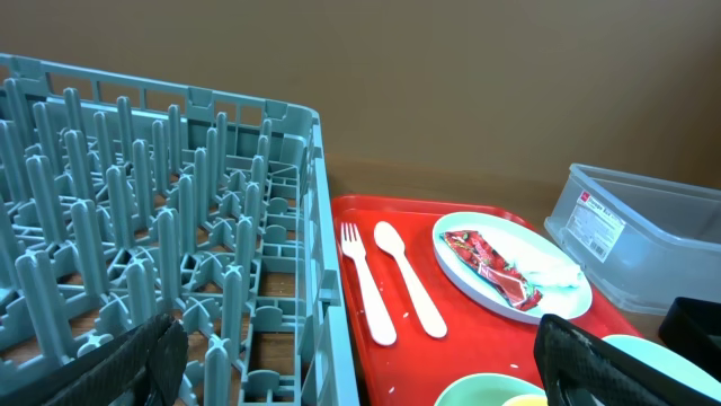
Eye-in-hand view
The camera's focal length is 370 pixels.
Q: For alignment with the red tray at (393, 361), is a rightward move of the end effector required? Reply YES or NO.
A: YES
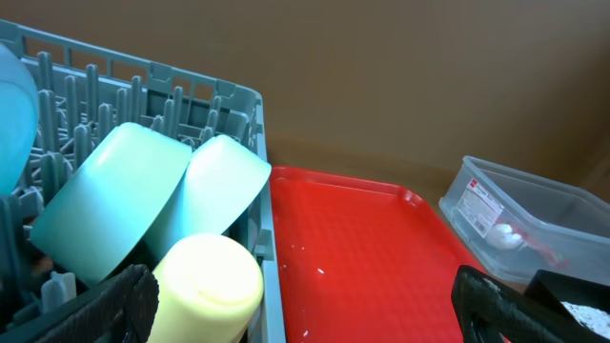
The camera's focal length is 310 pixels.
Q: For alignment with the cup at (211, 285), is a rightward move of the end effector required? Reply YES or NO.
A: NO
